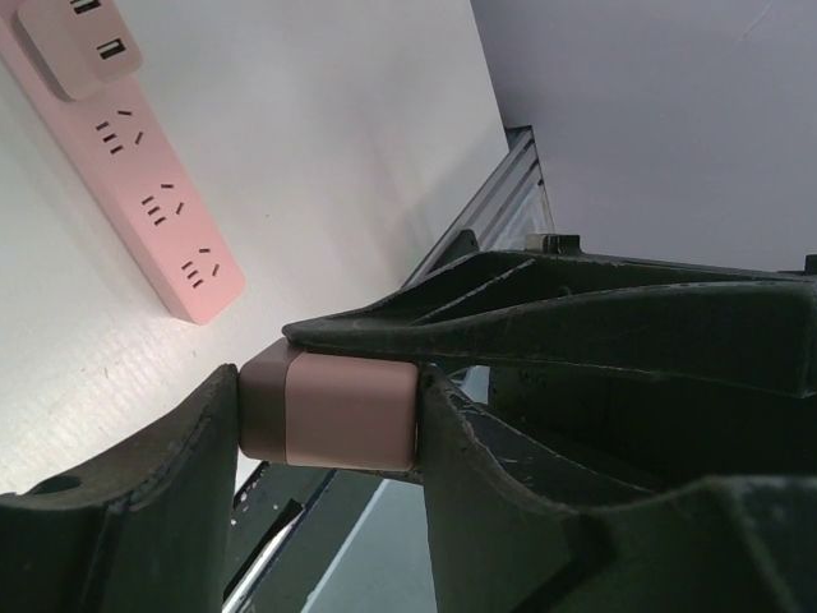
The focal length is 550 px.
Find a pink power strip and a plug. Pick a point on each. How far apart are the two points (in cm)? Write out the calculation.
Pink power strip: at (109, 134), depth ≈ 27.4 cm
Plug: at (87, 51), depth ≈ 22.1 cm
Gap in the image plane ≈ 2.1 cm
Depth gap = 27.4 - 22.1 = 5.3 cm
Straight-line distance = √(gap in the image plane² + depth gap²) = √(2.1² + 5.3²) = 5.7 cm
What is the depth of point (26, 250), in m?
0.274
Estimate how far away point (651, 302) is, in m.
0.121
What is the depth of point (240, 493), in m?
0.383
